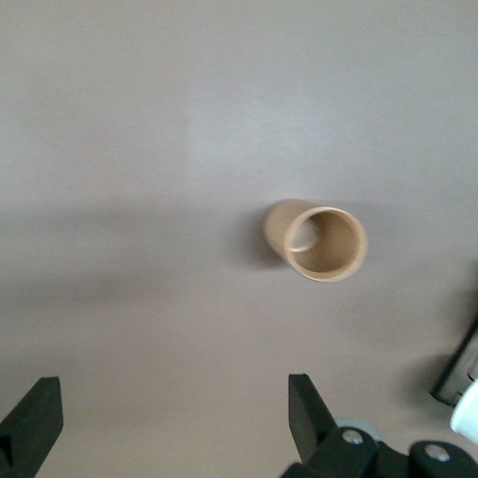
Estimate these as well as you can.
Required end-effector translation to the cup at pixel (321, 239)?
Answer:
right: 17.1 cm; up: 2.1 cm; forward: 34.9 cm
